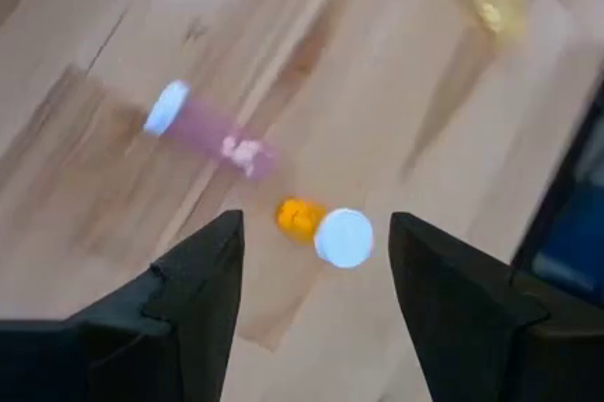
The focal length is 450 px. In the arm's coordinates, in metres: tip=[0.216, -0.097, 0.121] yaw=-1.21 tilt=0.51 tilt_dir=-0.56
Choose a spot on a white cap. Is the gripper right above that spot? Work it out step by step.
White cap: pixel (320, 231)
Going straight down, the gripper lands at: (197, 179)
Error right in the picture: about 0.042 m
Error up in the picture: about -0.020 m
Picture right, in the arm's axes = (cos(yaw), sin(yaw)) = (cos(-1.21), sin(-1.21)) = (0.353, -0.936)
Picture up, in the arm's axes = (-sin(yaw), cos(yaw)) = (0.936, 0.353)
Move = error right * picture right + error up * picture up = 0.042 * (0.353, -0.936) + (-0.020) * (0.936, 0.353) = (-0.004, -0.046) m
New position = tip + move = (0.216, -0.097) + (-0.004, -0.046) = (0.212, -0.143) m
Distance to move = sqrt((-0.004)^2 + (-0.046)^2) = 0.046 m
Lined up (within 0.02 m)? 0.046 >= 0.02, so no
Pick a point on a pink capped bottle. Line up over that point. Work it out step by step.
Pink capped bottle: pixel (208, 132)
Going straight down, the gripper lands at: (197, 179)
Error right in the picture: about 0.006 m
Error up in the picture: about 0.024 m
Picture right, in the arm's axes = (cos(yaw), sin(yaw)) = (cos(-1.21), sin(-1.21)) = (0.353, -0.936)
Picture up, in the arm's axes = (-sin(yaw), cos(yaw)) = (0.936, 0.353)
Move = error right * picture right + error up * picture up = 0.006 * (0.353, -0.936) + 0.024 * (0.936, 0.353) = (0.025, 0.003) m
New position = tip + move = (0.216, -0.097) + (0.025, 0.003) = (0.241, -0.094) m
Distance to move = sqrt(0.025^2 + 0.003^2) = 0.025 m
Lined up already (within 0.02 m)? 0.025 >= 0.02, so no
